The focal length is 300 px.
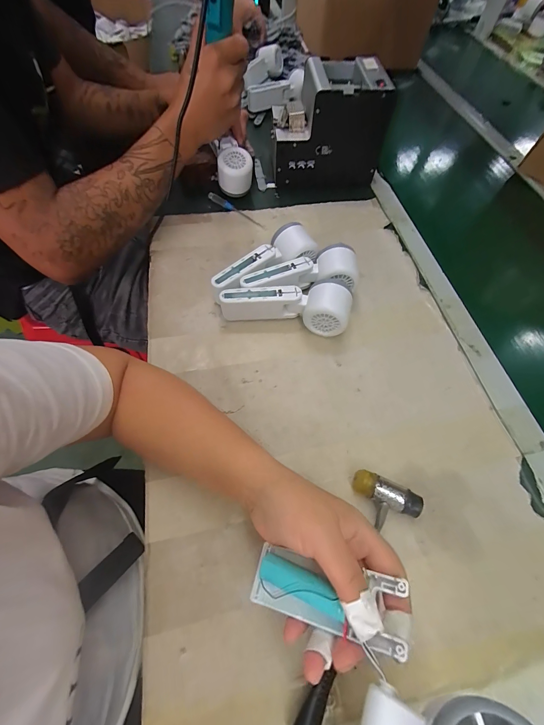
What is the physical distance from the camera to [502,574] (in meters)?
0.28

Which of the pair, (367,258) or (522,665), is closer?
(522,665)

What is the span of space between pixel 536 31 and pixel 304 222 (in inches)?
55.04

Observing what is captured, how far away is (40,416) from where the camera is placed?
204 mm

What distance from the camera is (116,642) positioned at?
29.0 cm

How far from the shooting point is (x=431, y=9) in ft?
2.32

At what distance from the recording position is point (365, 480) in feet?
0.99

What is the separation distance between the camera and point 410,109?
3.589ft

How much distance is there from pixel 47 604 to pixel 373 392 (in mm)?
345

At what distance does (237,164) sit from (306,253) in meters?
0.21

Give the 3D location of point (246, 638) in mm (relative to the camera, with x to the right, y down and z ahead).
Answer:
(-21, 229, 251)

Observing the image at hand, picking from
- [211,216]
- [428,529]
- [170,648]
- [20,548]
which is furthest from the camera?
[211,216]

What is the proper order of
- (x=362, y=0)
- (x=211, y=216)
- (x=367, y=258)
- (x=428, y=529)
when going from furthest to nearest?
1. (x=362, y=0)
2. (x=211, y=216)
3. (x=367, y=258)
4. (x=428, y=529)

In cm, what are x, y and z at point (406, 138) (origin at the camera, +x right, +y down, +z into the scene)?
(54.1, -90.5, 122.2)

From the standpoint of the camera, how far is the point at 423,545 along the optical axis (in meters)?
0.29

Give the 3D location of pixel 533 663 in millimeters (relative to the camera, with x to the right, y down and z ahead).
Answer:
(217, 249, 251)

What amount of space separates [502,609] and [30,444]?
1.342 feet

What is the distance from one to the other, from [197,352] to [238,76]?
368 millimetres

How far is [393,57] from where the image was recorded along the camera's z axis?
784 millimetres

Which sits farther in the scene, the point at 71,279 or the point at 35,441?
the point at 71,279

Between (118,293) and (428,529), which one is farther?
(118,293)

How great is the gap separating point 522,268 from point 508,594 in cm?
80.0

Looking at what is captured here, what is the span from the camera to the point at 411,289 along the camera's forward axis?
446mm
